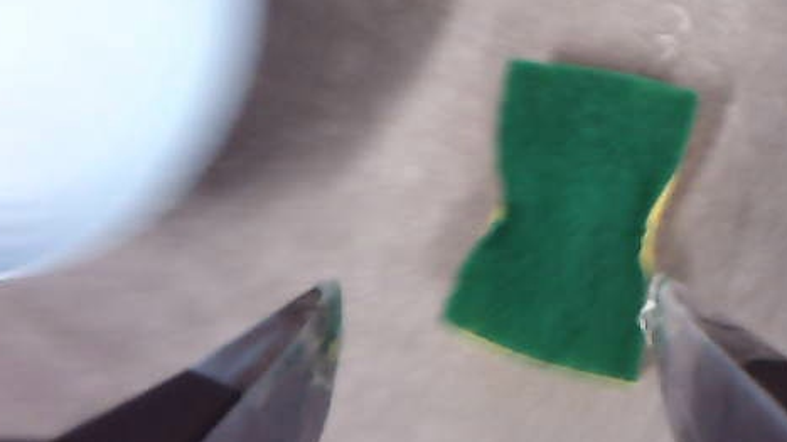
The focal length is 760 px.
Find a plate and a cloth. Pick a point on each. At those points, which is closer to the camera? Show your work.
Plate: at (81, 5), depth ≈ 33.1 cm
Cloth: at (578, 218), depth ≈ 24.7 cm
Depths: 24.7 < 33.1
Closer to the camera: cloth
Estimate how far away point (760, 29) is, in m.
0.286
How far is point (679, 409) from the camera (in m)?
0.117
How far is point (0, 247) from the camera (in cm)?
29.5
